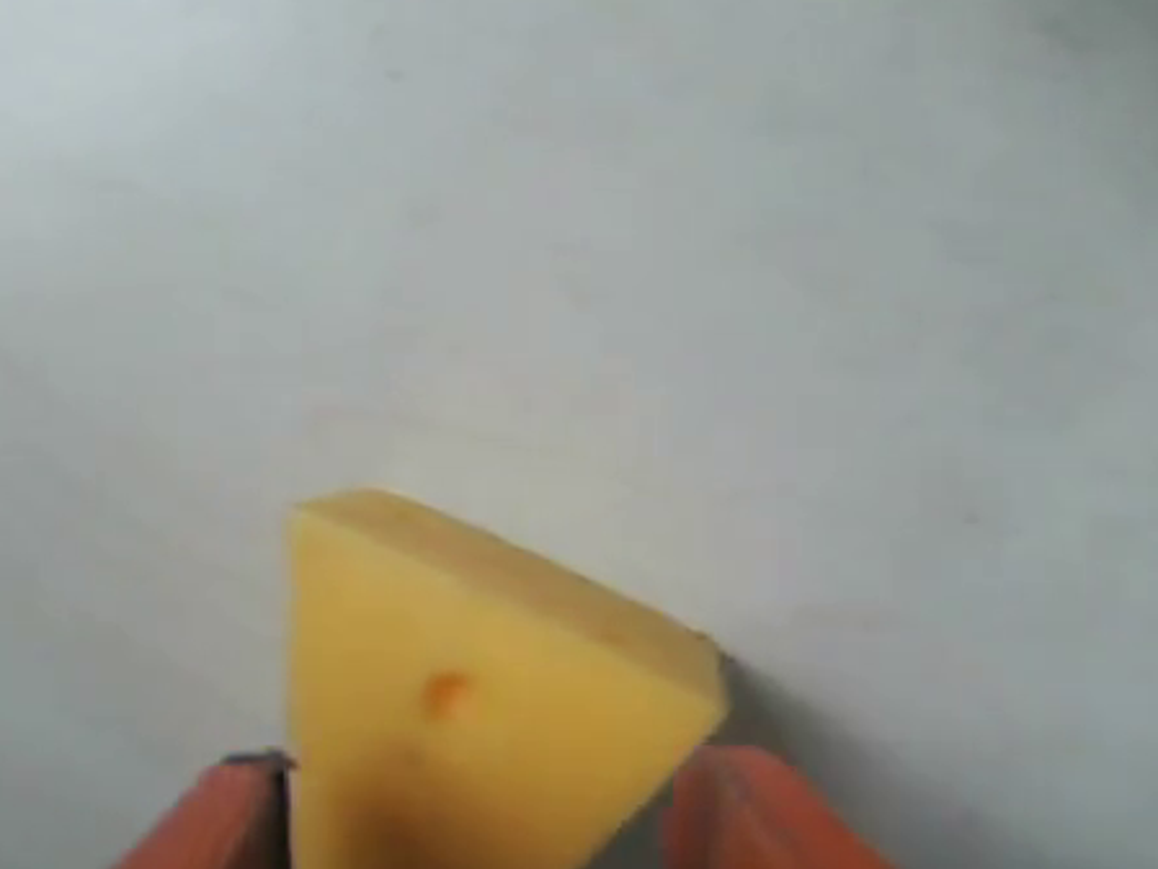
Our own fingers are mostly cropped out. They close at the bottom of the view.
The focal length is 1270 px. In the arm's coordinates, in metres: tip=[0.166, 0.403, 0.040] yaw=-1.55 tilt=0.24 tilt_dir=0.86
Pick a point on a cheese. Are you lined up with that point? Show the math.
Cheese: pixel (460, 718)
Going straight down, the gripper lands at: (525, 771)
Gap right in the image: about -0.008 m
Gap up in the image: about 0.005 m
Image right, in the arm's axes = (cos(yaw), sin(yaw)) = (cos(-1.55), sin(-1.55)) = (0.021, -1.000)
Image up, in the arm's axes = (-sin(yaw), cos(yaw)) = (1.000, 0.021)
Move = gap right * image right + gap up * image up = -0.008 * (0.021, -1.000) + 0.005 * (1.000, 0.021) = (0.005, 0.008) m
Goal = tip + move = (0.166, 0.403) + (0.005, 0.008) = (0.171, 0.411) m
Length of the move = sqrt(0.005^2 + 0.008^2) = 0.009 m
Lined up (within 0.02 m)? 0.009 < 0.02, so yes
